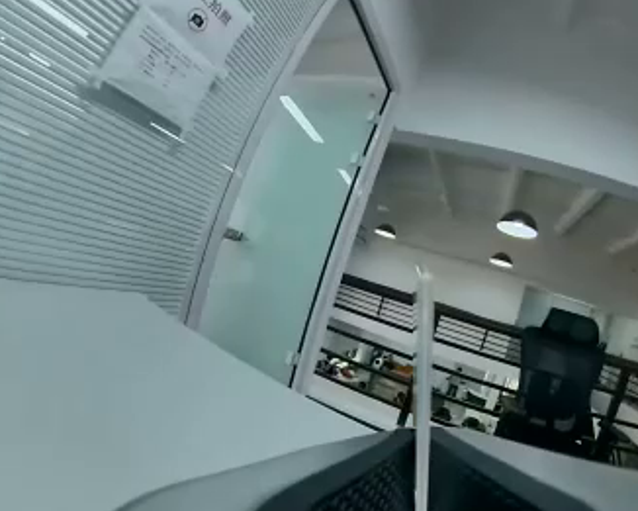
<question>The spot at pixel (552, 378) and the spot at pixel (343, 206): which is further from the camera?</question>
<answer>That would be the spot at pixel (343, 206).</answer>
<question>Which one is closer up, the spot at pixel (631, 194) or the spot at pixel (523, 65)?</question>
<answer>Looks like the spot at pixel (631, 194).</answer>
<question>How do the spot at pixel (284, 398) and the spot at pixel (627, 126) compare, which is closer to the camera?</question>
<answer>Pretty sure it's the spot at pixel (284, 398).</answer>
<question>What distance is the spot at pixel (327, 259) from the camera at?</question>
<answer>1.99m or so.</answer>
